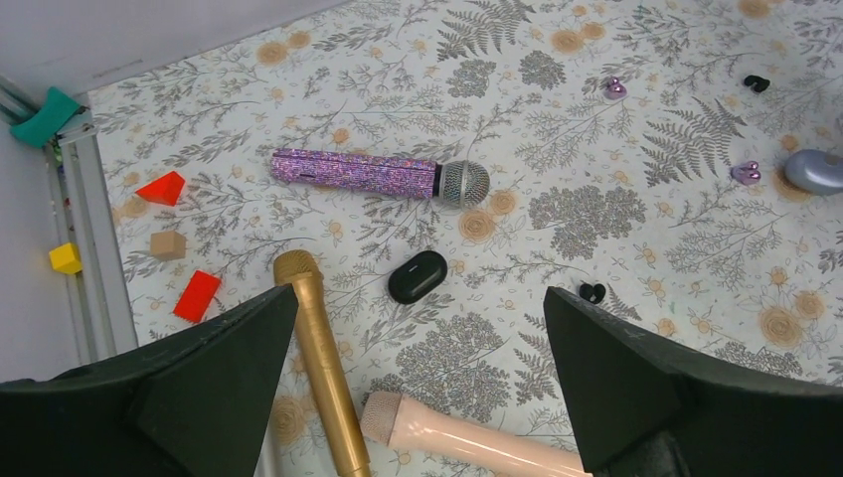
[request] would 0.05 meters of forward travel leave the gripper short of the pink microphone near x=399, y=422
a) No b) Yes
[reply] a) No
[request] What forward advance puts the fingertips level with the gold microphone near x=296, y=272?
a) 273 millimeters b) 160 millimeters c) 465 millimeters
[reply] b) 160 millimeters
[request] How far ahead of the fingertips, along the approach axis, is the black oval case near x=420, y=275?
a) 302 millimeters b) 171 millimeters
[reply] b) 171 millimeters
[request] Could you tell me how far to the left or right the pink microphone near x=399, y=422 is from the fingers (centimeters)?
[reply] 1.9 centimeters to the left
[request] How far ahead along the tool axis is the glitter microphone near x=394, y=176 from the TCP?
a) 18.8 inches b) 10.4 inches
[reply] b) 10.4 inches
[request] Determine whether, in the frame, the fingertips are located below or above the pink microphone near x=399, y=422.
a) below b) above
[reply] b) above
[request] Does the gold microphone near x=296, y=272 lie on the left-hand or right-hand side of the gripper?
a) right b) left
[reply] b) left
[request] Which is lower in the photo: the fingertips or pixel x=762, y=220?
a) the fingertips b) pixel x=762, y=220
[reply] a) the fingertips
